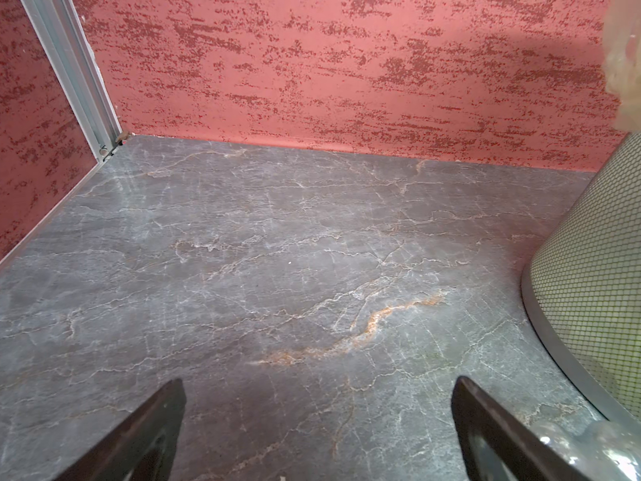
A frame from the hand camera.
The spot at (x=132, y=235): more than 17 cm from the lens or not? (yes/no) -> yes
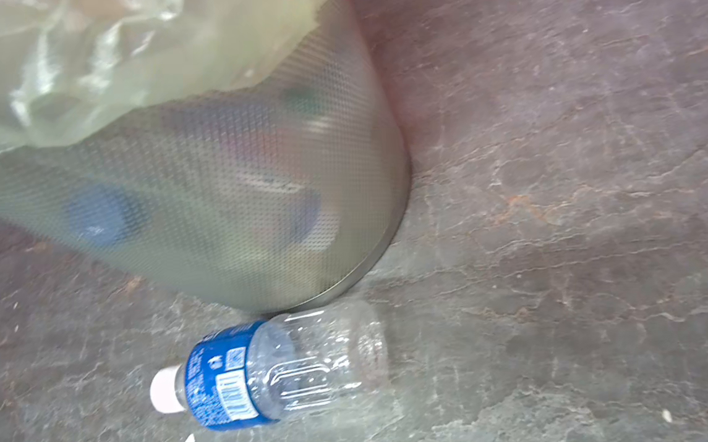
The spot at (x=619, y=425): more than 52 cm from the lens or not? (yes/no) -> no
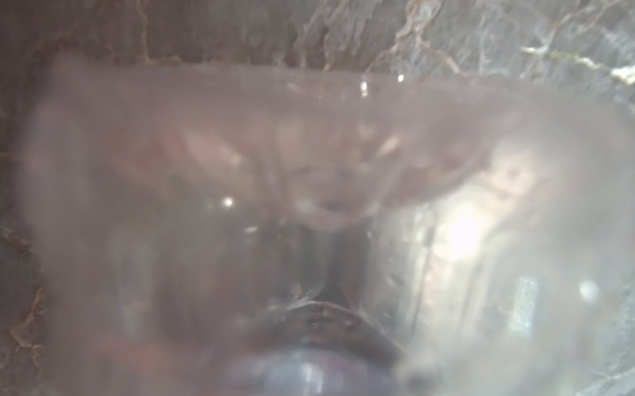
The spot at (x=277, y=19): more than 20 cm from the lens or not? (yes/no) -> no
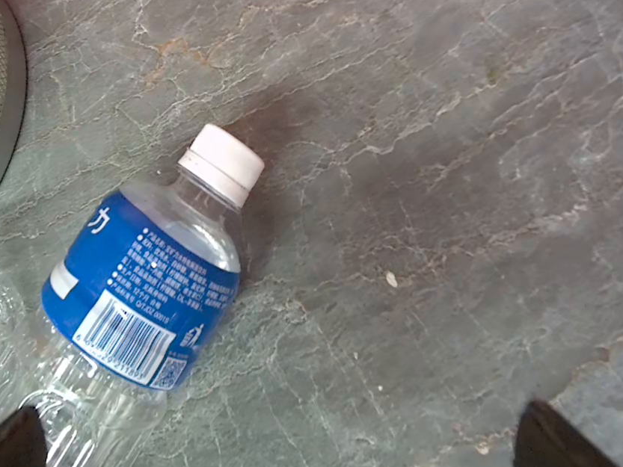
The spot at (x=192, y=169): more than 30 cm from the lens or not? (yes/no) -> no
